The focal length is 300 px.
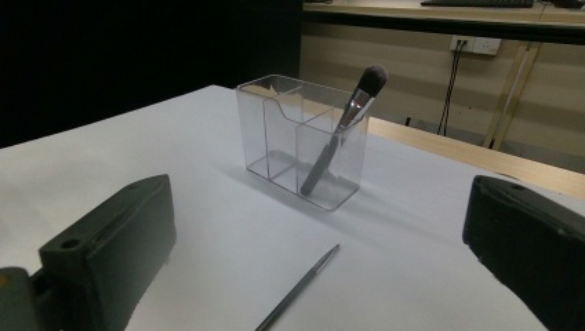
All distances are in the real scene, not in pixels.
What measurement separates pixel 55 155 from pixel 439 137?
551 millimetres

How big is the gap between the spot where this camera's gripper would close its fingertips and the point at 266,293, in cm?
14.0

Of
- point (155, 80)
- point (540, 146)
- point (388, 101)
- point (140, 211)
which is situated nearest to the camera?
point (140, 211)

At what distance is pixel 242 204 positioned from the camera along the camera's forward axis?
0.993 feet

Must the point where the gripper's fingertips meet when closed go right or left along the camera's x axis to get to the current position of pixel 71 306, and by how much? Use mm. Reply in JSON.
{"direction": "left", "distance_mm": 50}

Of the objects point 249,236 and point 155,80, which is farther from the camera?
point 155,80

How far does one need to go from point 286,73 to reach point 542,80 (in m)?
1.03

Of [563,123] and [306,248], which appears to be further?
[563,123]

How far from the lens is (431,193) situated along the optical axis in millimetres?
312

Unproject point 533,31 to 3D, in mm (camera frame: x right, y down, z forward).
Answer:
(659, -366, 813)

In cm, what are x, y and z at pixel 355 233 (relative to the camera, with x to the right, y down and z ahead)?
(5.6, 6.1, 26.7)

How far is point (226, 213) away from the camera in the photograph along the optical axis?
11.57 inches

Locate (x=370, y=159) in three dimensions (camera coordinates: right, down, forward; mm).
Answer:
(97, -7, 371)

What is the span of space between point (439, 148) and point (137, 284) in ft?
1.47

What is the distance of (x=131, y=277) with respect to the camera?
6.7 cm

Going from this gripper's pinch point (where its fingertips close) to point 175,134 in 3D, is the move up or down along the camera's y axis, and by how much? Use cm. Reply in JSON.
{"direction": "up", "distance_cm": 5.2}

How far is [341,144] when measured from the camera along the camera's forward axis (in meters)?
0.25

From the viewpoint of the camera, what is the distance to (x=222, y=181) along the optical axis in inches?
13.34

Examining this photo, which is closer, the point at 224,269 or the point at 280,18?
the point at 224,269

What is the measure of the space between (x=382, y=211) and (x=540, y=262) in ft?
0.75

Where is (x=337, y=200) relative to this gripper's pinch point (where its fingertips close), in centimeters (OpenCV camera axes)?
(3.4, 2.8, 17.3)

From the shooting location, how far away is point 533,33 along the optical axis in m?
0.82

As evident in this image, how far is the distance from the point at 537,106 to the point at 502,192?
1.48 meters

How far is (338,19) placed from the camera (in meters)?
1.13

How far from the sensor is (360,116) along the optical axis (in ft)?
0.88

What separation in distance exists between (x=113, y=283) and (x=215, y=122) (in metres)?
0.43

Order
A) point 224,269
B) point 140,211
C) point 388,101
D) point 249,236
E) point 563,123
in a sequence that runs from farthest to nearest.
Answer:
1. point 388,101
2. point 563,123
3. point 249,236
4. point 224,269
5. point 140,211
